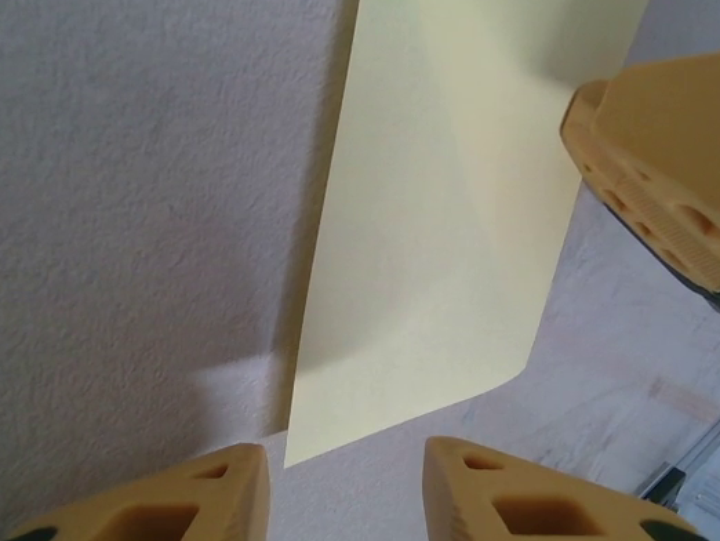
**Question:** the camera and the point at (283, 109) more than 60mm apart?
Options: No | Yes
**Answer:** Yes

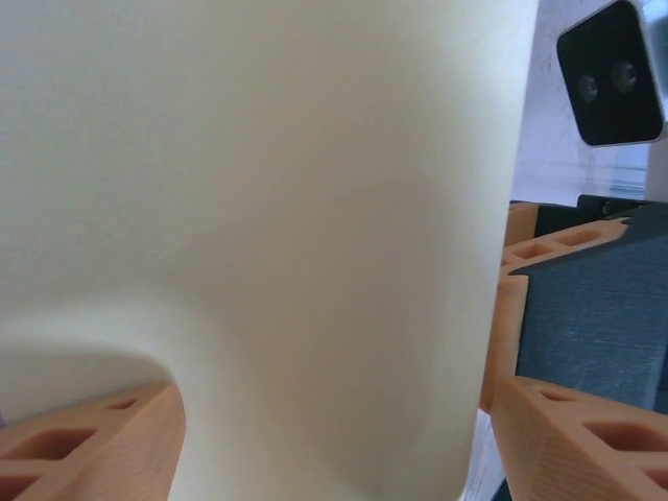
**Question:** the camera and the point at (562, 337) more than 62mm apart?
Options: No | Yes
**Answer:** Yes

